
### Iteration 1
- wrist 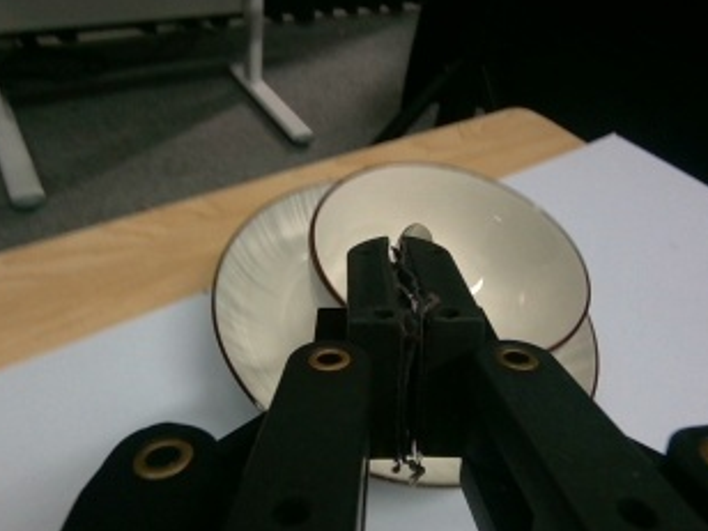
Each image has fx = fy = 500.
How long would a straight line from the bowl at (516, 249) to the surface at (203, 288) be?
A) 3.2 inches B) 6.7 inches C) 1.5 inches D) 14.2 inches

B

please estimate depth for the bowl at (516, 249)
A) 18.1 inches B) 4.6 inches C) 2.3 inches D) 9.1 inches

D

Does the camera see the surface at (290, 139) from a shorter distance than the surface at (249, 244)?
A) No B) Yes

A


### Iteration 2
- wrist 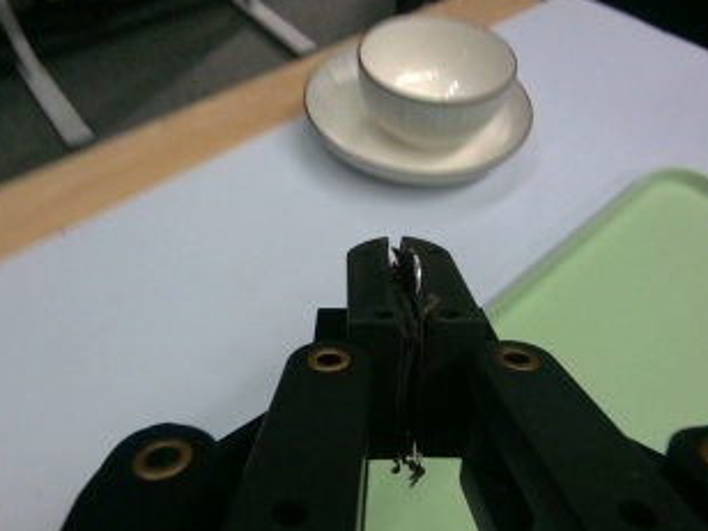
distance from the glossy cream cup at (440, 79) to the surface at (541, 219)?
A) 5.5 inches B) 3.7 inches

A

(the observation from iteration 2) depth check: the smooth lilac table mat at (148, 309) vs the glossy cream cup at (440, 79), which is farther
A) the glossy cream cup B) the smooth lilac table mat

A

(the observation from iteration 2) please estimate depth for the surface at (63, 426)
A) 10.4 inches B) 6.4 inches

A

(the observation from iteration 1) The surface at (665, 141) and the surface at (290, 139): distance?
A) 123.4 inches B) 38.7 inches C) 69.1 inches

B

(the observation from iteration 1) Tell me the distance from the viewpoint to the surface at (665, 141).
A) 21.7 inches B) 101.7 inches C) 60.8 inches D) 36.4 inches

D

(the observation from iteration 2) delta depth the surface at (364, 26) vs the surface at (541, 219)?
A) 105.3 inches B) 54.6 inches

B

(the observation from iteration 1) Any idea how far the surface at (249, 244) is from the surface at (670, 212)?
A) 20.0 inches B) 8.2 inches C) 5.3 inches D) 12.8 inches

D

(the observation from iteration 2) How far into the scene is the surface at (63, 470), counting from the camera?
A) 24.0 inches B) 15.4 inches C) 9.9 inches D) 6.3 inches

C

